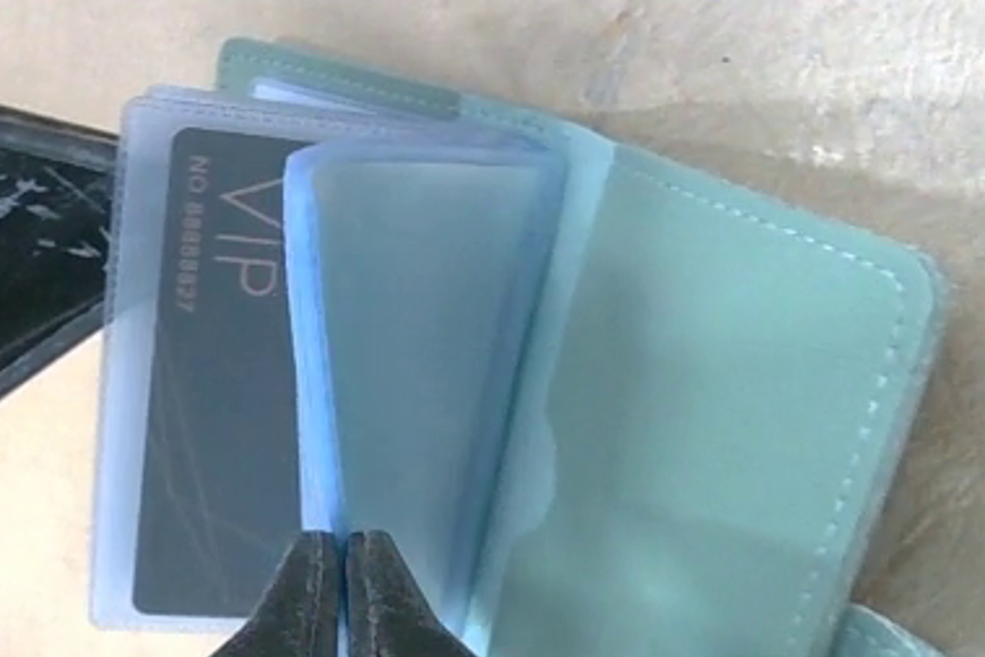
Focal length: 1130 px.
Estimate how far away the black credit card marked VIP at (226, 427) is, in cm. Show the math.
Actual size ~ 8.0 cm
Edges: (211, 613), (252, 135)
Size in pixels = sqrt((252 - 211)**2 + (613 - 135)**2) = 480 px
Depth = focal length * actual size / size in pixels = 1130 * 8.0 / 480 = 18.8 cm
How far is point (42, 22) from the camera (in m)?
0.284
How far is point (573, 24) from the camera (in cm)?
17.4
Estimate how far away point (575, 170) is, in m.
0.168
